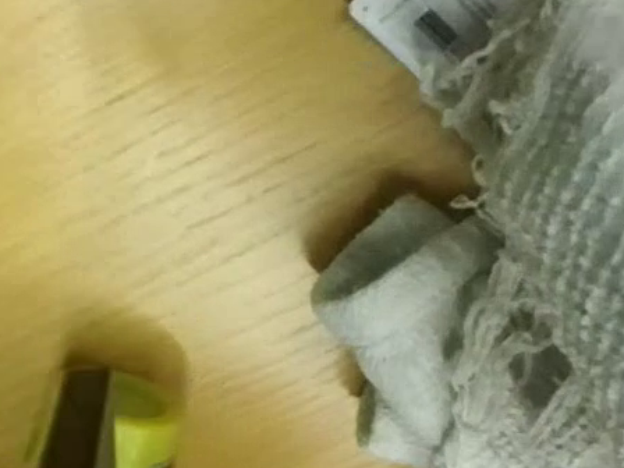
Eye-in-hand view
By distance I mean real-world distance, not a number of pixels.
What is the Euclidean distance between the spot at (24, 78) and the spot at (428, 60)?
104 mm

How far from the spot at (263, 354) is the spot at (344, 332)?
40 mm

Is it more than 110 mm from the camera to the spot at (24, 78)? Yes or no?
yes

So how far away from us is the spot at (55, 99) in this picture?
267 mm

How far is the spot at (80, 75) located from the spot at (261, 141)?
50 mm

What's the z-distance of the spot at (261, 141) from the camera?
275 mm

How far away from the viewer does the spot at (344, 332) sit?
268 mm

